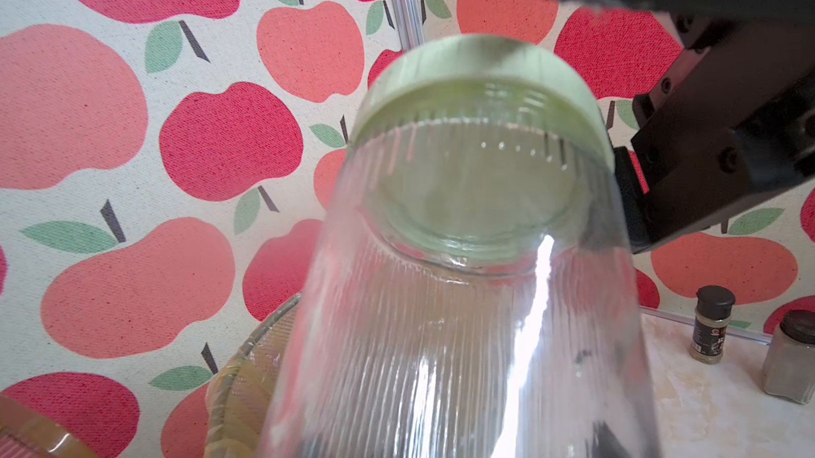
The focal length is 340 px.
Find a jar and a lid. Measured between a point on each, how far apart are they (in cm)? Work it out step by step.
Jar: pixel (797, 355), depth ≈ 39.6 cm
Lid: pixel (804, 325), depth ≈ 39.1 cm
Gap across the image ≈ 3.4 cm
Depth gap = 39.6 - 39.1 = 0.5 cm
Distance = sqrt(gap across the image^2 + depth gap^2) = sqrt(3.4^2 + 0.5^2) = 3.4 cm
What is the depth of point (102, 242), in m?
0.38
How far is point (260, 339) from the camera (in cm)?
30.1
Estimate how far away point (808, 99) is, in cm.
9.0
